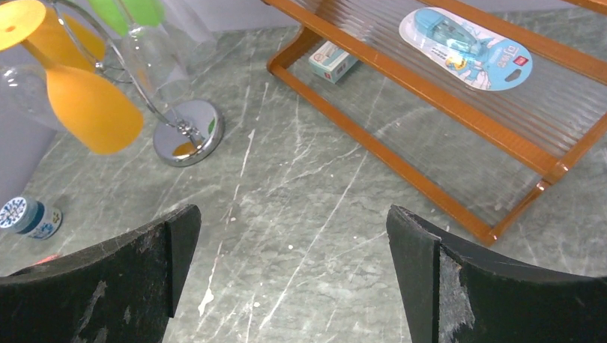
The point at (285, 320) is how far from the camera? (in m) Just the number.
0.448
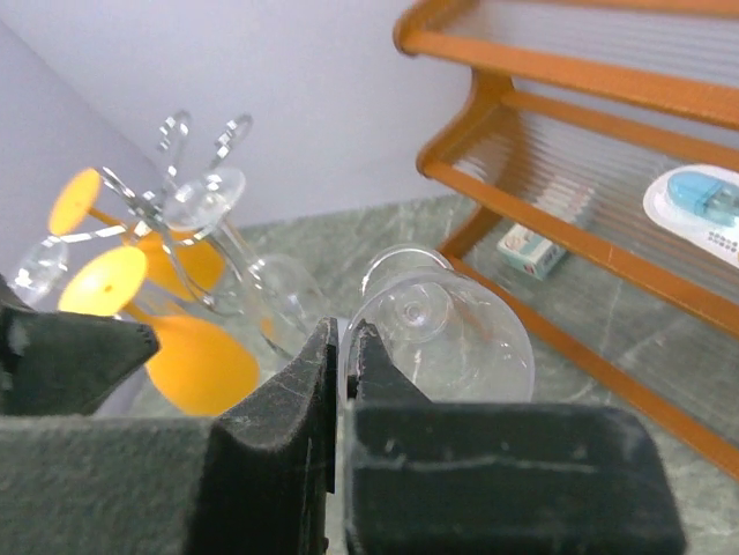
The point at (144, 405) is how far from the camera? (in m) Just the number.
0.808
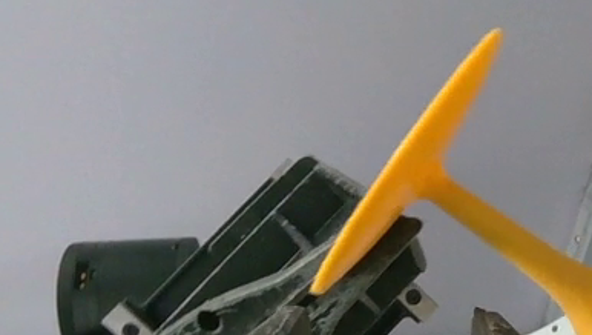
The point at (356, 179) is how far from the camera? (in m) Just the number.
0.692
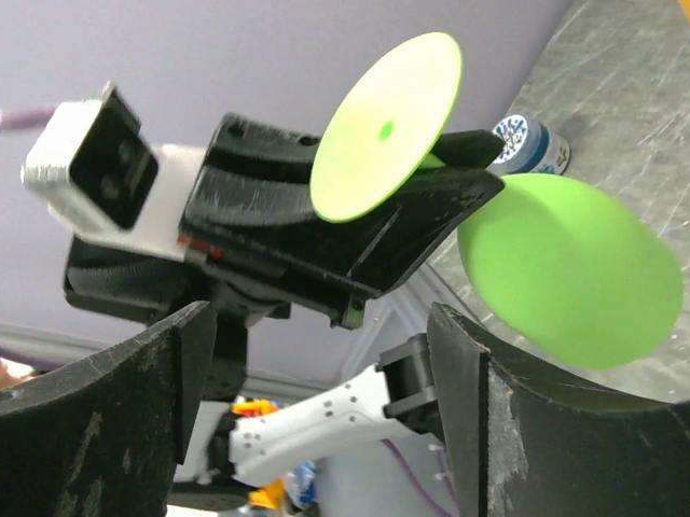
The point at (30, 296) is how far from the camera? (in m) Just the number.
0.609
